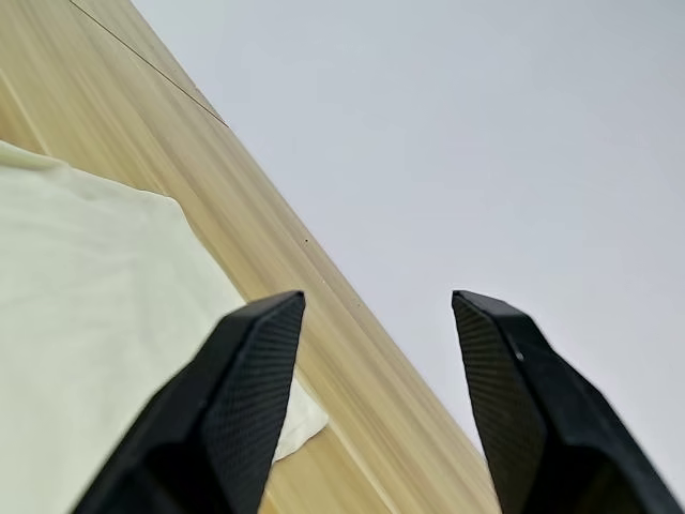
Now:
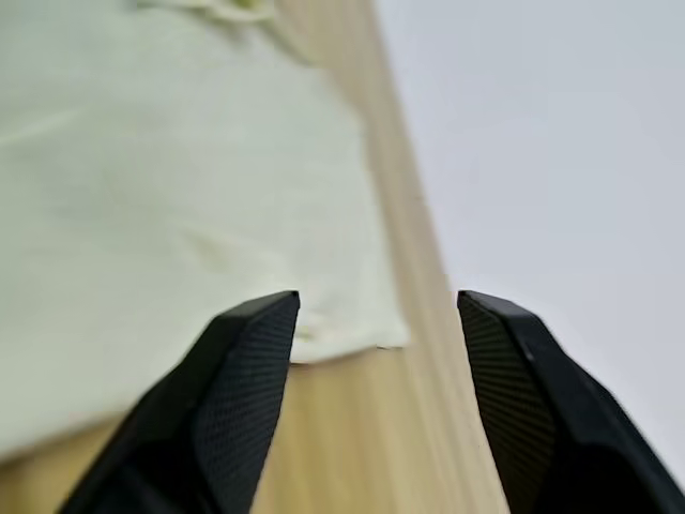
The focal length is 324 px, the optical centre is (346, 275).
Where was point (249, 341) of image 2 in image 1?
on the gripper
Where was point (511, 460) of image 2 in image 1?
on the gripper
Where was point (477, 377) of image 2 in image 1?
on the gripper
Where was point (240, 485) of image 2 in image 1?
on the gripper
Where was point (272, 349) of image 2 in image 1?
on the gripper
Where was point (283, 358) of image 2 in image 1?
on the gripper
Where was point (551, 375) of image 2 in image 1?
on the gripper
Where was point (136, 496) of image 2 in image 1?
on the gripper
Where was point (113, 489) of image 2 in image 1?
on the gripper
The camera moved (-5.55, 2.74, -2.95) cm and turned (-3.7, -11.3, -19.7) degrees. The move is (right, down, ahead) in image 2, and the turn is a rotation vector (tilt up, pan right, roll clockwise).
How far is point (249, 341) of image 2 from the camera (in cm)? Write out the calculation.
In image 1: it moves with the camera, so can't triangulate
Depth ≈ 6.8 cm
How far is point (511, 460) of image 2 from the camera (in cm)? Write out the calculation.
In image 1: it moves with the camera, so can't triangulate
Depth ≈ 6.6 cm
